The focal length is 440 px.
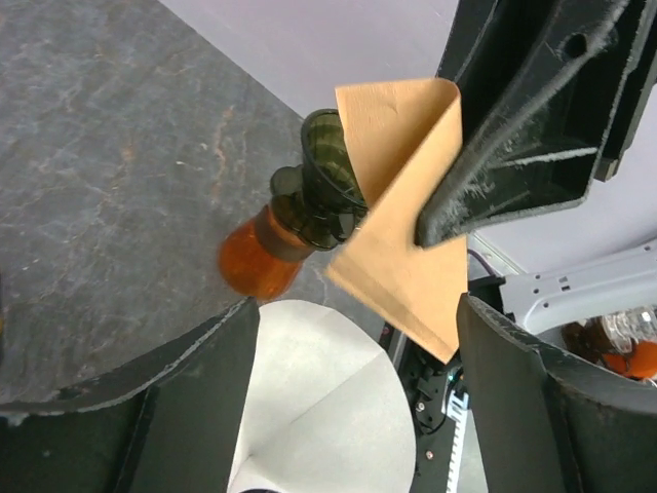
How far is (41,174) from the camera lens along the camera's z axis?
17.59 inches

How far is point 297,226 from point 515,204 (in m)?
0.250

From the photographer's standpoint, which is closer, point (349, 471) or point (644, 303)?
point (349, 471)

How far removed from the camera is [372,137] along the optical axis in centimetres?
14.7

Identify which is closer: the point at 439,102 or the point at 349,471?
the point at 439,102

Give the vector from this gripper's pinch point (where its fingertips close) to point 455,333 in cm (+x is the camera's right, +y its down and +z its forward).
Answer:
(4.9, 2.1, 5.1)

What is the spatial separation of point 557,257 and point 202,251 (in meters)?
0.630

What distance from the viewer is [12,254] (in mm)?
398

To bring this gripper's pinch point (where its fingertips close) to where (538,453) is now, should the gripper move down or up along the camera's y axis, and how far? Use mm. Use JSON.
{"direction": "down", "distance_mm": 18}

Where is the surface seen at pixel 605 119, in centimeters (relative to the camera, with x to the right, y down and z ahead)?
(10.3, -4.7, 15.6)

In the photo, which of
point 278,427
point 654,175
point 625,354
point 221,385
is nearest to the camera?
point 221,385

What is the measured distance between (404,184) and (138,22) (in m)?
0.628

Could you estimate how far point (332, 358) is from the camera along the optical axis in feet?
0.841

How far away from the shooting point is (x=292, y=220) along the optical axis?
399 mm

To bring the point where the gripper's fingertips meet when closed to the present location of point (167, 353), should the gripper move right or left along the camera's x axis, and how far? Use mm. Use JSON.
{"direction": "left", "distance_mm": 43}

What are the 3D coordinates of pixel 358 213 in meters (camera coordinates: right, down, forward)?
(0.026, -0.028, 0.374)

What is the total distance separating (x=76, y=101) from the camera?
20.00 inches

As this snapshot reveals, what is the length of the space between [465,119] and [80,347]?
368 millimetres

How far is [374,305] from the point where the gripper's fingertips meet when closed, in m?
0.014

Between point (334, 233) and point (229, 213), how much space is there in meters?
0.187

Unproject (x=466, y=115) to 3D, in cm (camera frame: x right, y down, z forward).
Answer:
(5.3, -5.1, 16.8)

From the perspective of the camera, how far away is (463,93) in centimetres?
16.3

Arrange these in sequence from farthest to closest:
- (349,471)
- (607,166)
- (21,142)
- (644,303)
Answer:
(21,142) → (644,303) → (349,471) → (607,166)

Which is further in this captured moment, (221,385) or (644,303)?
(644,303)

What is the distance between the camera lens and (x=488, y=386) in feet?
0.344

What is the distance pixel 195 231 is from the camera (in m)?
0.504

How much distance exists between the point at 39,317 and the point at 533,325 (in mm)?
468
